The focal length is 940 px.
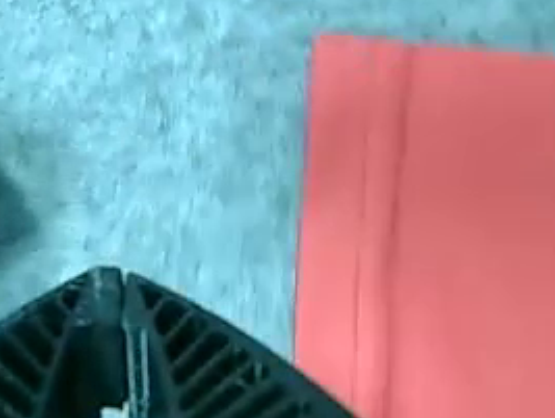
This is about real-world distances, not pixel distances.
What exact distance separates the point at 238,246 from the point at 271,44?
40mm

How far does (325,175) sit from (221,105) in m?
0.03

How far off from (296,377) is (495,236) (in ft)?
0.29

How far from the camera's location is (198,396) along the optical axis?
0.344ft

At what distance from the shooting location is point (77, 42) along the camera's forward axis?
0.18 m

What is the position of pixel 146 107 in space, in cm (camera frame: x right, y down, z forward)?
(-2.6, -2.0, 18.5)

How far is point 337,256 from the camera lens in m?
0.19

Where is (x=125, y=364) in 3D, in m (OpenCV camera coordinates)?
(-0.019, 0.019, 0.118)

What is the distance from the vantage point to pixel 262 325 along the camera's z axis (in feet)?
0.62

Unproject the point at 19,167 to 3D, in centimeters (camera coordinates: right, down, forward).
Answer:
(-5.1, -0.8, 18.5)

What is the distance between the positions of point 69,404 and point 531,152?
10.8 cm

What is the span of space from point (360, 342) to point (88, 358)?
0.08 m

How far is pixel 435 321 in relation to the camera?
18.6 centimetres

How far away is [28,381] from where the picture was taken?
107mm

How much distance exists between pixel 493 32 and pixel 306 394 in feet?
0.36

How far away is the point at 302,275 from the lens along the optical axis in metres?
0.19

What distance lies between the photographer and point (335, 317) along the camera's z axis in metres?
0.19

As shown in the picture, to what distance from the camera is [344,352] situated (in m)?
0.19
